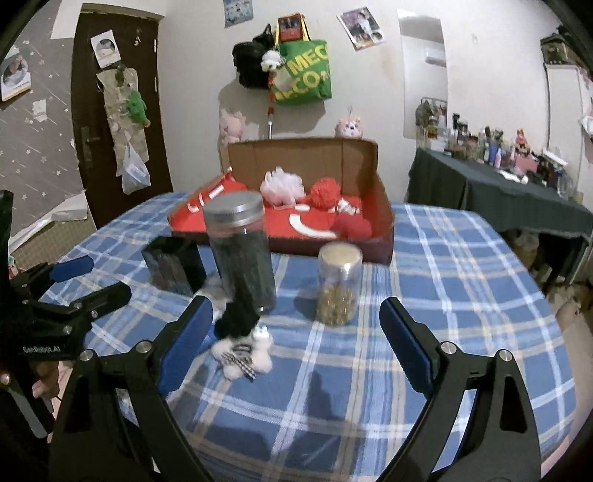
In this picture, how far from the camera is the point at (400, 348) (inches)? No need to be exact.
About 3 in
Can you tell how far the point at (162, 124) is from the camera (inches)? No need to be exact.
About 57 in
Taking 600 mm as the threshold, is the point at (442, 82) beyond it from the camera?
Yes
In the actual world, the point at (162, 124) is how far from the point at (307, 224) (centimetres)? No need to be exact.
About 173 cm
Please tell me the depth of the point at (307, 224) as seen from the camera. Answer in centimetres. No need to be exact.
About 41 cm
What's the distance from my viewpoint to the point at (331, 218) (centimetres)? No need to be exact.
About 44 cm
